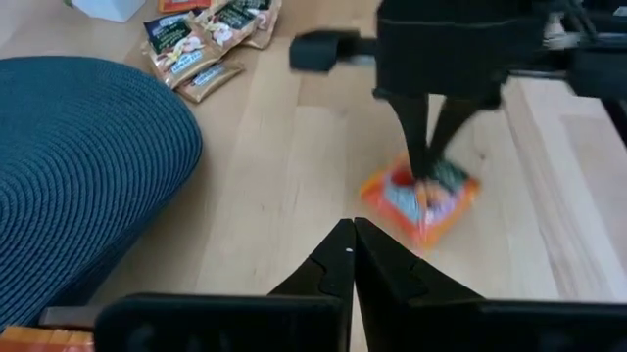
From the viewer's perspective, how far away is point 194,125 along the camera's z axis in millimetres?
268

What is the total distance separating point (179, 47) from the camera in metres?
0.311

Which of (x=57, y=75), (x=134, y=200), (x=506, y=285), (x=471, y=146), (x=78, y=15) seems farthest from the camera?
(x=78, y=15)

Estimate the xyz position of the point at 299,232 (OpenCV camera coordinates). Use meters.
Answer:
(-0.012, 0.039, 0.230)

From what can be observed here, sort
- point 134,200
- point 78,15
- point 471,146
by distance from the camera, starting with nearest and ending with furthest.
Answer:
point 134,200
point 471,146
point 78,15

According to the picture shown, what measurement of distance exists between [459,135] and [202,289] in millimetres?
238

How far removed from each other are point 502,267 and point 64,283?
0.293 m

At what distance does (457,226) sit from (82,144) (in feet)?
1.010

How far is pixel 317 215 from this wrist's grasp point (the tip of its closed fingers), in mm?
128

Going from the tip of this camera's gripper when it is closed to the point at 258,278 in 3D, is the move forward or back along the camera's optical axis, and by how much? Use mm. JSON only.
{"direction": "forward", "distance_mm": 104}

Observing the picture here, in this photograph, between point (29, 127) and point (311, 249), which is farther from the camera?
point (29, 127)

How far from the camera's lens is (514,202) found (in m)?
0.240

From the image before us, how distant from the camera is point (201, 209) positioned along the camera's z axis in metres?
0.240

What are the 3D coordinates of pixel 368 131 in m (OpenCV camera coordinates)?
(0.046, -0.041, 0.277)

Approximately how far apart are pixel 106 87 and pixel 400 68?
0.284m

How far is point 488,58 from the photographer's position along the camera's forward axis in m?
0.130

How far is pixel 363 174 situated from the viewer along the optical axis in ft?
0.834

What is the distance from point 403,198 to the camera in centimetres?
24.3

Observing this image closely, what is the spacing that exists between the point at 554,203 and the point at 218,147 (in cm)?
27.0

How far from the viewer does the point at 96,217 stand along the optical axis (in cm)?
23.0

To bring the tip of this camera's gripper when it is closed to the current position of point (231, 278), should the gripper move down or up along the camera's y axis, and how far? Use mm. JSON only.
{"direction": "down", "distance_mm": 48}

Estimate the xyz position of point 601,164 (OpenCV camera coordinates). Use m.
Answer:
(0.232, -0.012, 0.256)

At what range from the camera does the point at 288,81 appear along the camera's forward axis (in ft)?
1.015

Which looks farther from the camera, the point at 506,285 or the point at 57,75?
the point at 57,75

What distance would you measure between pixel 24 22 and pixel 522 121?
1.782 ft

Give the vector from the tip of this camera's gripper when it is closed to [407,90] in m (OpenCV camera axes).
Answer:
(0.035, -0.063, 0.048)

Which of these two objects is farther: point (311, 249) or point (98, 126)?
point (98, 126)
